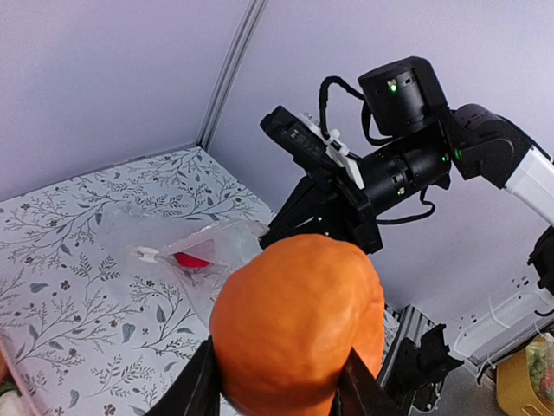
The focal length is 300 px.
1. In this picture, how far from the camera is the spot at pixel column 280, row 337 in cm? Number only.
7.6
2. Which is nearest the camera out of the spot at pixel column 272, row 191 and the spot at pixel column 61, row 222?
spot at pixel column 61, row 222
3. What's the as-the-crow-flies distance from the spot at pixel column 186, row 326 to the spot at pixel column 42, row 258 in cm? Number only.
26.6
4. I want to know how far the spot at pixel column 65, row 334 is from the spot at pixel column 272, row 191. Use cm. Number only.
59.7
